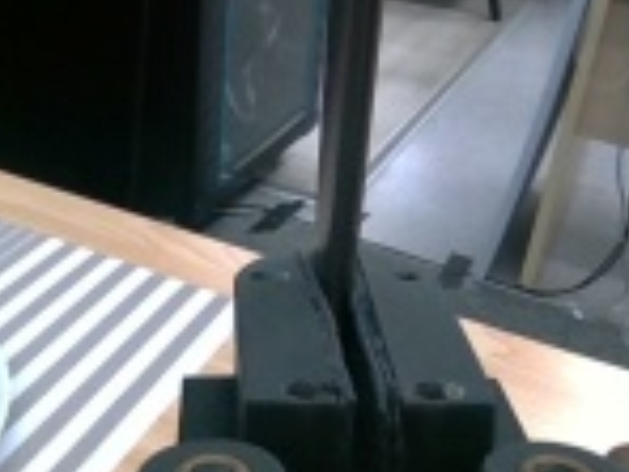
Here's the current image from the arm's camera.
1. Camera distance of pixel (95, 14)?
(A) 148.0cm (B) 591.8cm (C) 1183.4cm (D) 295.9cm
A
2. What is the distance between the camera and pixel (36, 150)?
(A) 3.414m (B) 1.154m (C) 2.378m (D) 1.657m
D
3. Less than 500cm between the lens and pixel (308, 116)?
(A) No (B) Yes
B
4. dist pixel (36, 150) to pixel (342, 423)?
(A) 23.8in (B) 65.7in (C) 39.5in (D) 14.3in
B
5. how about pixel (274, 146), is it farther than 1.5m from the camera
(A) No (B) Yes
B
